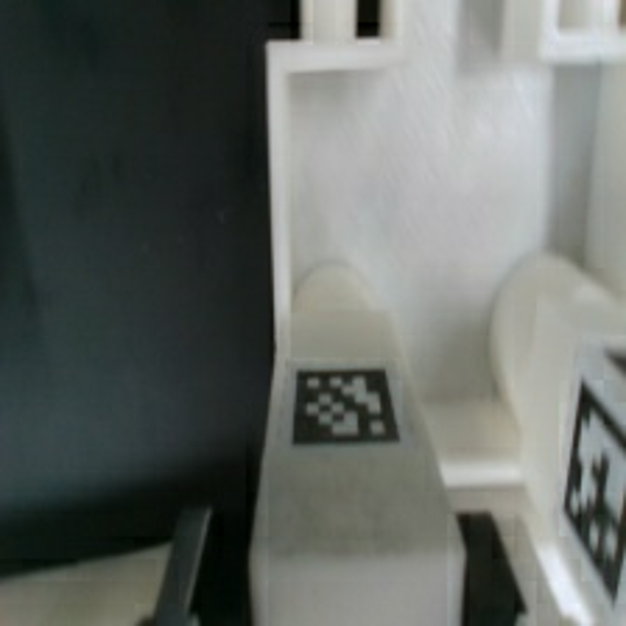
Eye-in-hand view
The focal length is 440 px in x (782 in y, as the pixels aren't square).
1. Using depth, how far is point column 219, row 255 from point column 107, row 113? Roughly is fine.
4 centimetres
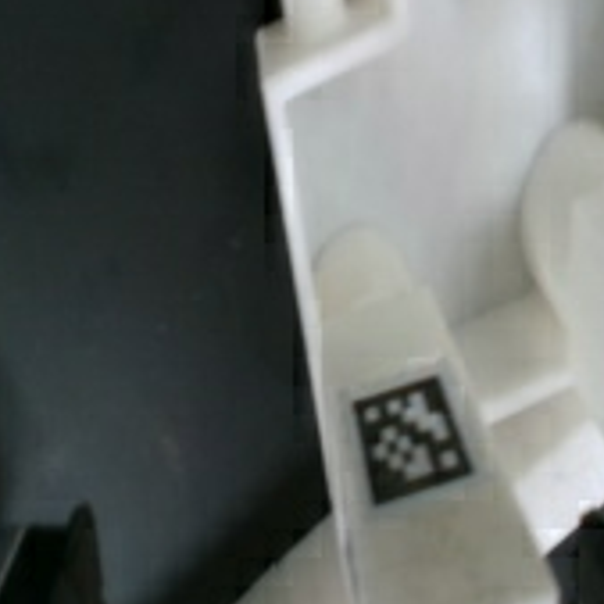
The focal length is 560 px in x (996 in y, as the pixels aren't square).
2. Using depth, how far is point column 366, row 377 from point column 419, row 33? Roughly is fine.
6 centimetres
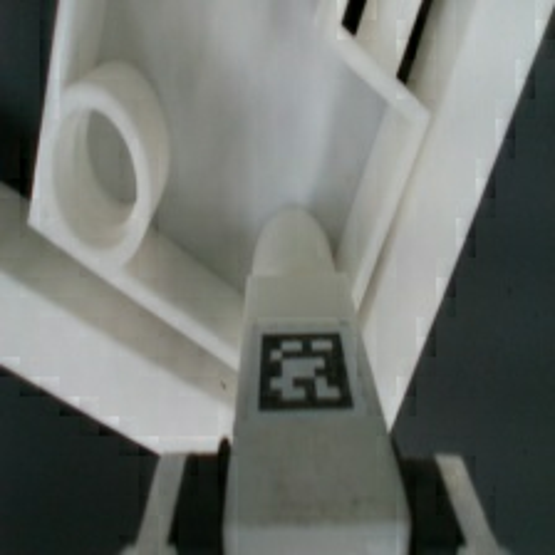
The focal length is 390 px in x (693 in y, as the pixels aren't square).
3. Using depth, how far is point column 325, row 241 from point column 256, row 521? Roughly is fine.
9 centimetres
